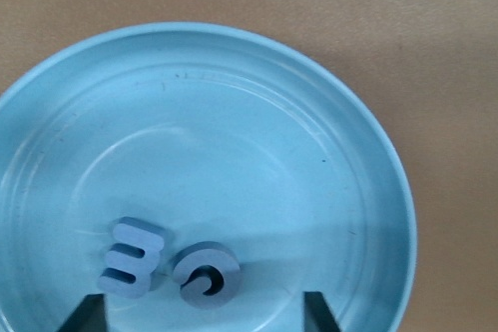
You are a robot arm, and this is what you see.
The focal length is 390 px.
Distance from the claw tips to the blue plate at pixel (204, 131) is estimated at 7.4 centimetres.
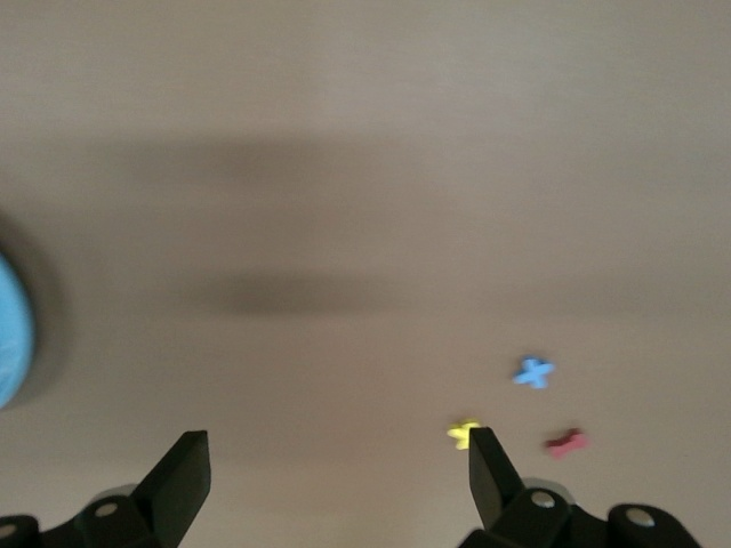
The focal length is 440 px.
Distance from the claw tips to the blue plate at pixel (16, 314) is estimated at 29.4 centimetres.
